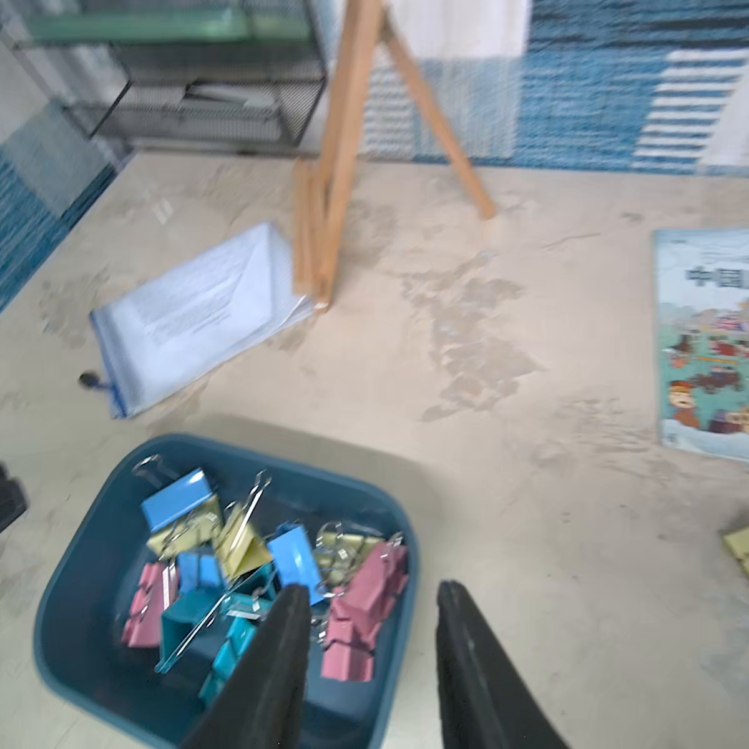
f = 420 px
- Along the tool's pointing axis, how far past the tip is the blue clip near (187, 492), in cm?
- Close to 20.2 cm.
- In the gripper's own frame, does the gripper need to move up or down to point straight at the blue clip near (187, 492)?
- To aim directly at the blue clip near (187, 492), the end effector must shift, in its own frame, down.
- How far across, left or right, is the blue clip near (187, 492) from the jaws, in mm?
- Roughly 154 mm left for the blue clip near (187, 492).
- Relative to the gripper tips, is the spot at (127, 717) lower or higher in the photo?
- In the photo, the spot at (127, 717) appears lower than the gripper tips.
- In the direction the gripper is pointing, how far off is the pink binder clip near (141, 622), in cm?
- Looks like 13.5 cm.
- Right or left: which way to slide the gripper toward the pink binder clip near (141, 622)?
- Left, judging by the image.
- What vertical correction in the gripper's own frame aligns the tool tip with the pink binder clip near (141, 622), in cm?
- The up/down move of the end effector in its own frame that lines it up with the pink binder clip near (141, 622) is 20.3 cm down.
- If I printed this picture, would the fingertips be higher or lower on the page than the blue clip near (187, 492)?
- In the picture, the fingertips appear lower than the blue clip near (187, 492).
